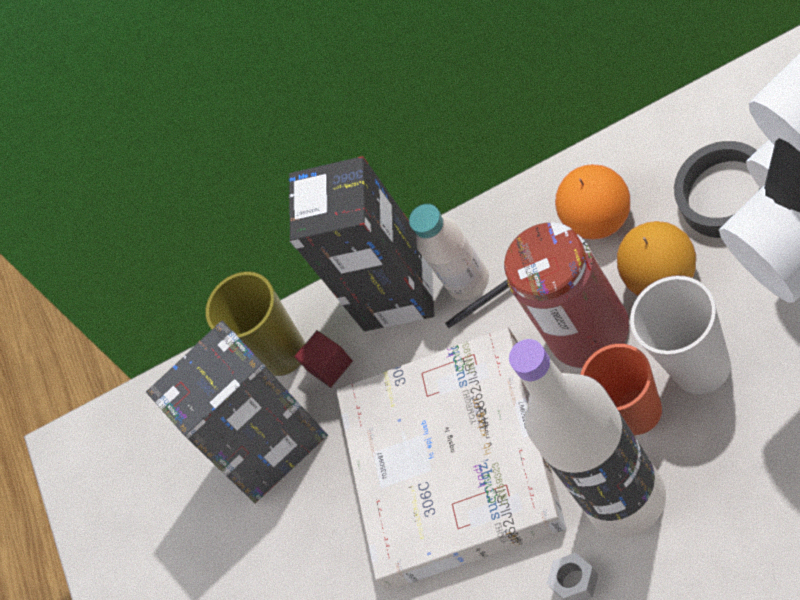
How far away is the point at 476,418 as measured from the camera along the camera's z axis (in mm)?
2163

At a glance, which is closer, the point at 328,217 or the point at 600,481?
the point at 600,481

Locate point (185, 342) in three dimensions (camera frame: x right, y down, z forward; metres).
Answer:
(-0.274, 0.054, 2.931)

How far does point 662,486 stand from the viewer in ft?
6.835

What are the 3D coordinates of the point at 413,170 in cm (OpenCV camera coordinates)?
(1.7, -15.9, 281.1)

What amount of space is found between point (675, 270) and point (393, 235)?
27.0 cm

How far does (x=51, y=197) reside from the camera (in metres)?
2.626

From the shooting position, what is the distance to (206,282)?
2.848 meters

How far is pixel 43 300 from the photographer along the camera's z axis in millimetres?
3530

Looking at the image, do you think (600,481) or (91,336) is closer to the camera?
(600,481)

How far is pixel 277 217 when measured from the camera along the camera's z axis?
9.166 ft

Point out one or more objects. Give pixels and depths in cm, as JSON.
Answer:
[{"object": "jar", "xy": [564, 292], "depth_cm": 206.2}, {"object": "cup", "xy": [678, 325], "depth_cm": 212.1}]

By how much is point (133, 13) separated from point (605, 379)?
0.684 meters

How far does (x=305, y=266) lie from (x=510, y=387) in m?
0.768

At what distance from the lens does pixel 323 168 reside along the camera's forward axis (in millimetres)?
2158

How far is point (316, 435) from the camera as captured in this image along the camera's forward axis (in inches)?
88.04

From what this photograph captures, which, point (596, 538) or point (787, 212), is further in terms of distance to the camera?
point (596, 538)

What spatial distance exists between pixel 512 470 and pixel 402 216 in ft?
0.924
